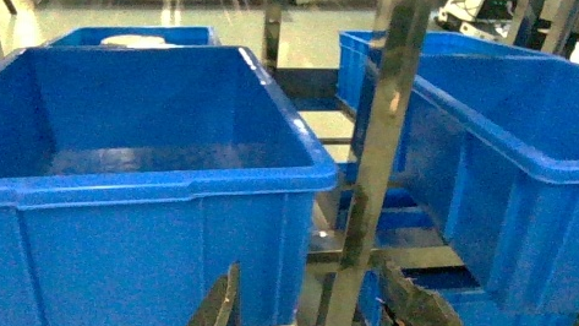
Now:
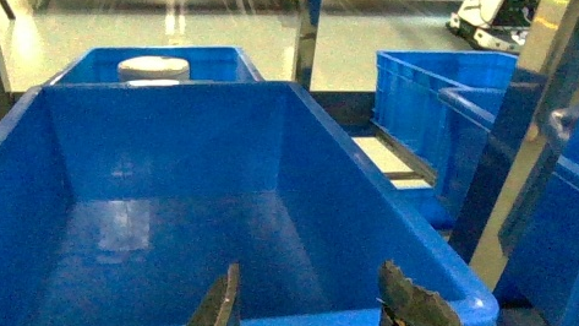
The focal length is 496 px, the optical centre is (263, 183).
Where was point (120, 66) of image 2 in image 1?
[103, 42]
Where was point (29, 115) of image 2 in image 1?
[13, 67]
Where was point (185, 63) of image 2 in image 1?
[162, 40]
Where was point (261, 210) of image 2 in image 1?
[216, 157]
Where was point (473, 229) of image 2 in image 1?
[359, 144]
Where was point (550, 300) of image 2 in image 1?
[439, 215]
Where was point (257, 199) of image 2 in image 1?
[213, 149]
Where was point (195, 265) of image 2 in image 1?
hidden
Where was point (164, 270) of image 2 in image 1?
hidden
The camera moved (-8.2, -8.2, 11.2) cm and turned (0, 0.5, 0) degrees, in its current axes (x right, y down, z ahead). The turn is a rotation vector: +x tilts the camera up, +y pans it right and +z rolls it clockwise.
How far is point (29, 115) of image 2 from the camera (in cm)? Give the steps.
Same point in image 1: (13, 67)
Lens distortion: small
With the camera's turn undone = (13, 67) rotated by (0, -0.5, 0) degrees = (8, 66)
Parallax in y = 66 - 115 = -49 px
Pixels from centre = 66 - 183 = -117 px
Depth = (focal length * move down - pixels from centre * move ahead) / parallax = (496 * (-8.2) - (-117) * 11.2) / (-49) = (-4067.2 - (-1310.4)) / (-49) = -2756.8 / (-49) = 56.3 cm
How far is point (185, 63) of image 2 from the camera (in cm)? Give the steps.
Same point in image 1: (162, 40)
Lens distortion: small
With the camera's turn undone = (162, 40) rotated by (0, -0.5, 0) degrees = (157, 40)
Parallax in x = 157 - 185 = -28 px
Pixels from centre = 157 - 263 = -106 px
Depth = (focal length * move right - pixels from centre * move ahead) / parallax = (496 * (-8.2) - (-106) * 11.2) / (-28) = (-4067.2 - (-1187.2)) / (-28) = -2880 / (-28) = 102.9 cm
